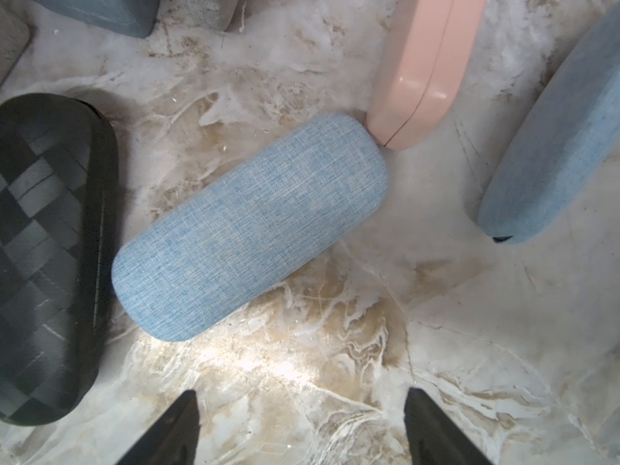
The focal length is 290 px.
### How far does the TCP still need to travel forward to reach the level of the pink case @ (436,17)?
A. 26.4 cm
B. 12.5 cm
C. 18.2 cm
D. 8.6 cm
D. 8.6 cm

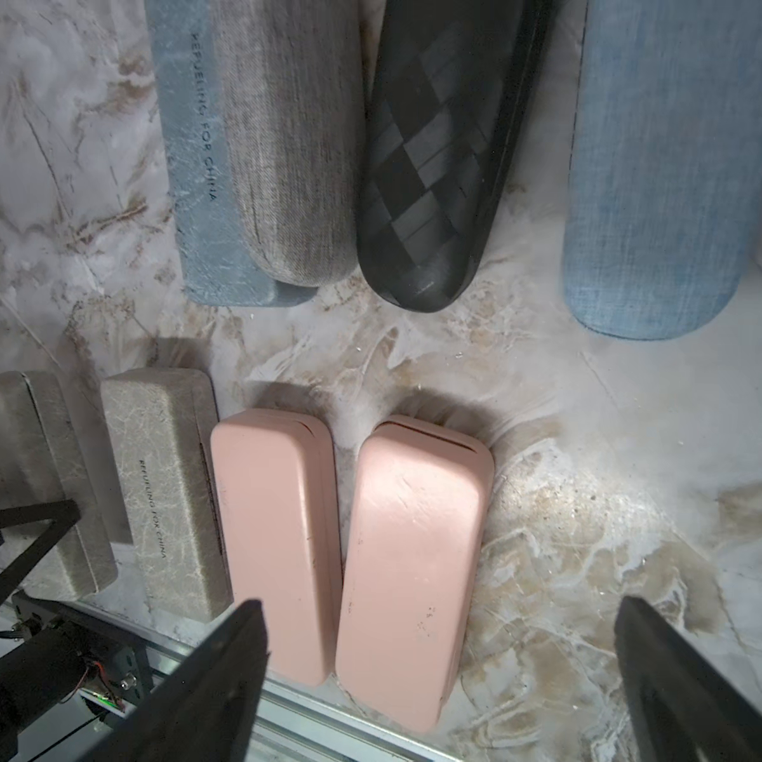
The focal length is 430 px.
### How far does the TCP still need to travel forward to reach the level of the pink case @ (425,469)?
A. 6.7 cm
B. 9.9 cm
C. 4.5 cm
D. 3.0 cm
B. 9.9 cm

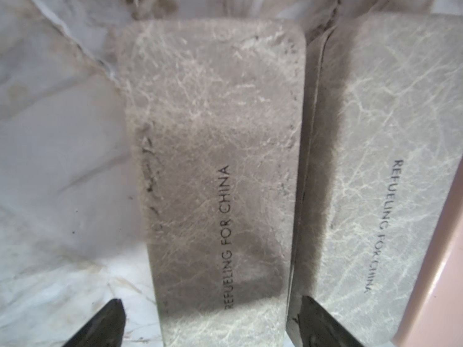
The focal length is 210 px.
### How far does the TCP still need to travel forward to reach the level of the beige case @ (397,71)?
A. 2.4 cm
B. 3.8 cm
A. 2.4 cm

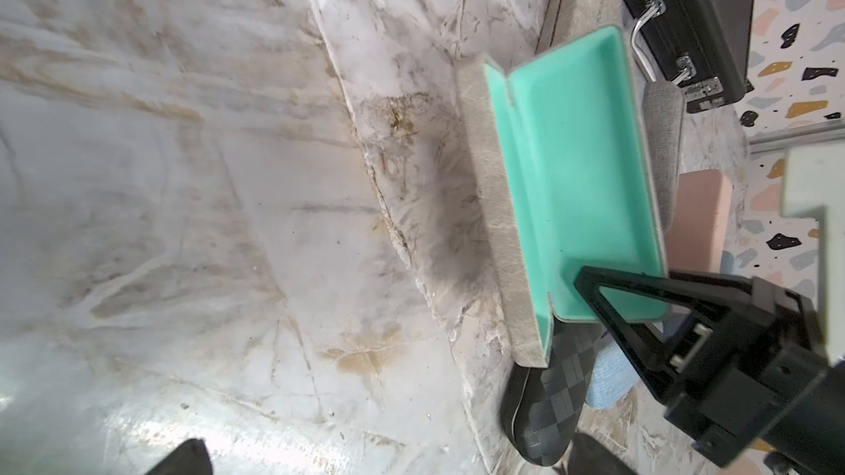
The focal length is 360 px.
### How far does the TCP still need to travel forward to reach the level of the teal case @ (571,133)?
A. 16.0 cm
B. 34.8 cm
C. 7.4 cm
D. 3.4 cm
A. 16.0 cm

